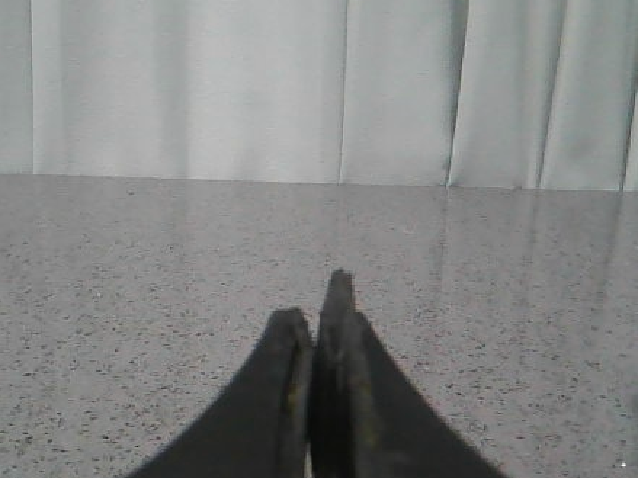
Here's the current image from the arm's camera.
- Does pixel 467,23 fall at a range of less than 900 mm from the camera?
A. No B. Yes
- B
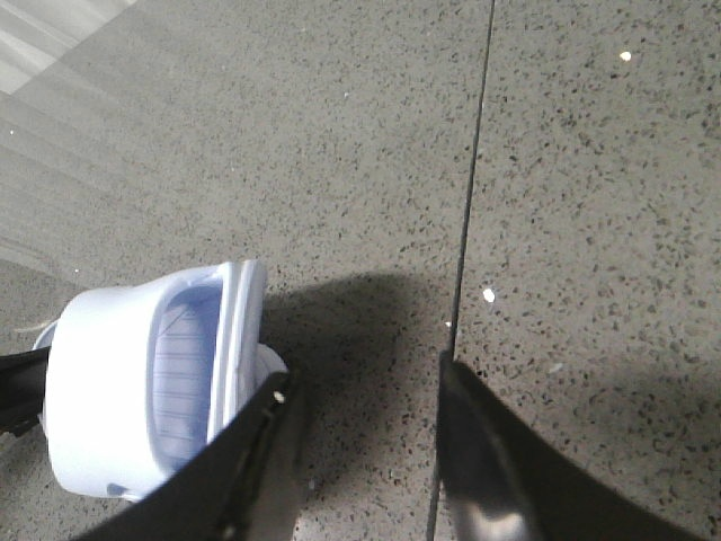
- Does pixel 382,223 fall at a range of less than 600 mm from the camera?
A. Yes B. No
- A
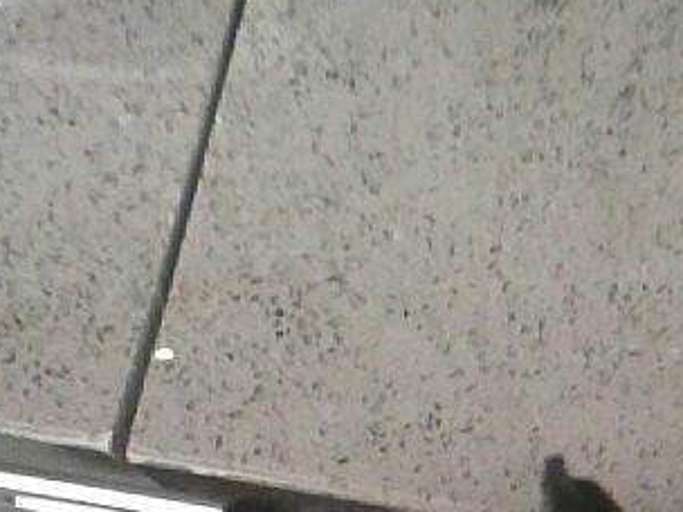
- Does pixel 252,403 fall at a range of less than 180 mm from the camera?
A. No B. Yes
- A
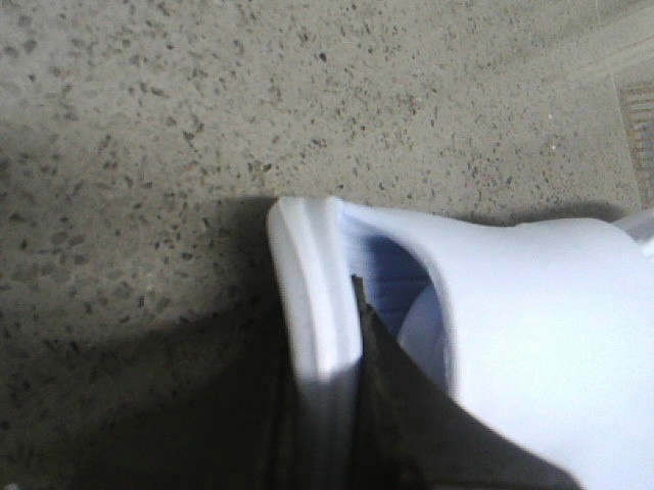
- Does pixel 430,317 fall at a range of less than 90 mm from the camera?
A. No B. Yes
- A
